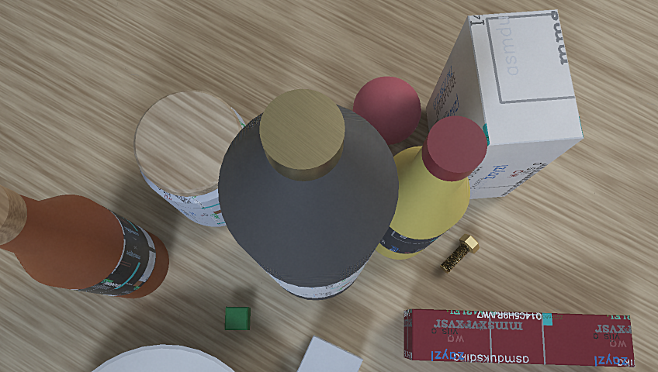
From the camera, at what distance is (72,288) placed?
0.368 m

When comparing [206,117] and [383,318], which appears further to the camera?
[383,318]

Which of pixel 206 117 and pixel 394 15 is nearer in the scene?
pixel 206 117

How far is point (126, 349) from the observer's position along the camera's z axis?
476mm

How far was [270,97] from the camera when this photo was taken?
0.534 meters

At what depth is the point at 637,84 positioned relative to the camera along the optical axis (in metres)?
0.540

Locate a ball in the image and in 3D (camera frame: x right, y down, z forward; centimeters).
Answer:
[389,108], at (5.1, -6.5, 46.8)

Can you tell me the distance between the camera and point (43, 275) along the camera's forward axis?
0.339 m

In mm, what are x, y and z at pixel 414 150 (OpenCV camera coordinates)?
(53, -22, 350)

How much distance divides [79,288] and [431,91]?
348mm

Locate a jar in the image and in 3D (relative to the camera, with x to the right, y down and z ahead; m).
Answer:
[187,150], at (-0.099, -0.025, 0.394)

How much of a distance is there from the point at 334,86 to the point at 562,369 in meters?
0.322

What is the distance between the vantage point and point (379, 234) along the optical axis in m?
0.263

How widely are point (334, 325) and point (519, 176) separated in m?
0.197

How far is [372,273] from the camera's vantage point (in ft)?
1.618

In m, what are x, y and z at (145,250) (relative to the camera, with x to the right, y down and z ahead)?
(-0.140, 0.050, 0.429)

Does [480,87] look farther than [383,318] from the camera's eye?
No

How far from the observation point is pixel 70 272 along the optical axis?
1.123 ft

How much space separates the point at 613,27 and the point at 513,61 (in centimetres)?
25.9
